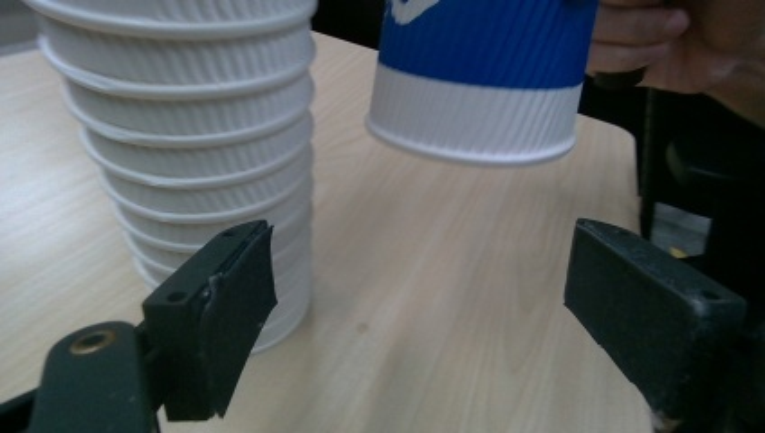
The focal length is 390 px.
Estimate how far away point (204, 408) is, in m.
0.068
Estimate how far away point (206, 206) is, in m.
0.128
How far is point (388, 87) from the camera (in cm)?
12.0
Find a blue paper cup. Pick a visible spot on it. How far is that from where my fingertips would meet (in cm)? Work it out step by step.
Where the fingertips would meet: at (416, 242), depth ≈ 11.4 cm
Blue paper cup: at (479, 76), depth ≈ 10.7 cm
Ahead = object depth - fingertip depth = 10.7 - 11.4 = -0.7 cm
Right of the fingertips ≈ 1.7 cm
Down from the fingertips ≈ -4.6 cm
Distance = √(ahead² + right² + down²) = √((-0.7)² + 1.7² + (-4.6)²) = 5.0 cm
